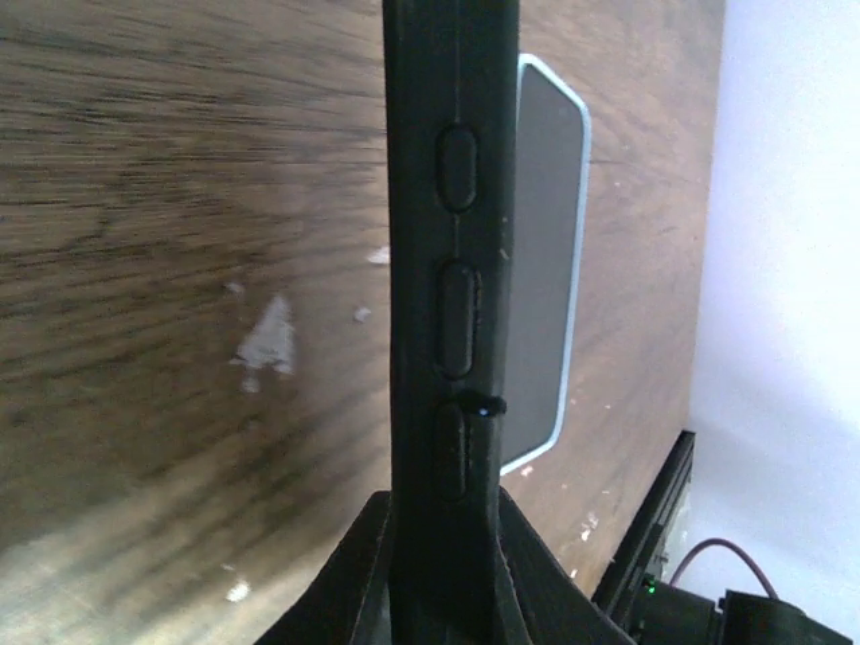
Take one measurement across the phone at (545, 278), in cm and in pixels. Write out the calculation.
Actual size ≈ 15.3 cm
Edges: (537, 455), (555, 75)
Size in pixels = √((555 - 537)² + (455 - 75)²) = 380 px
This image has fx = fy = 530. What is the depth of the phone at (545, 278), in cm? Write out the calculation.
Depth = focal length · actual size / size in pixels = 530 · 15.3 / 380 = 21.3 cm
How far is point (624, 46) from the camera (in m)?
0.299
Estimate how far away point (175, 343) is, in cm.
10.1
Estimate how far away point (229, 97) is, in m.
0.104
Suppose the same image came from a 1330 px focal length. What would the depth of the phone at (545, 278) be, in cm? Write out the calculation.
Depth = focal length · actual size / size in pixels = 1330 · 15.3 / 380 = 53.5 cm
